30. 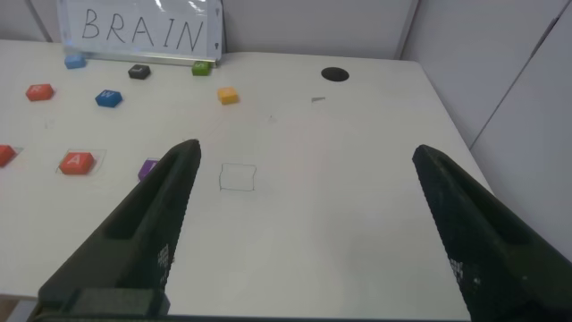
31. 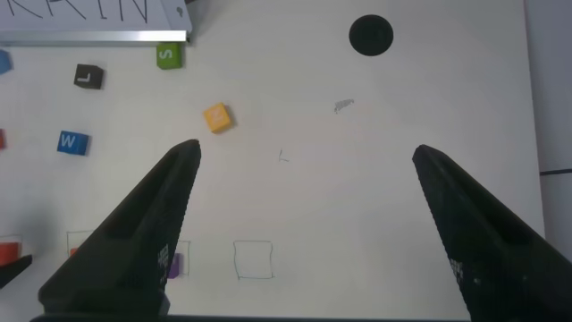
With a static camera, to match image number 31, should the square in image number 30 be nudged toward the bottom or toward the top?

toward the bottom

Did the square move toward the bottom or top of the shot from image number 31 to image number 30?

top

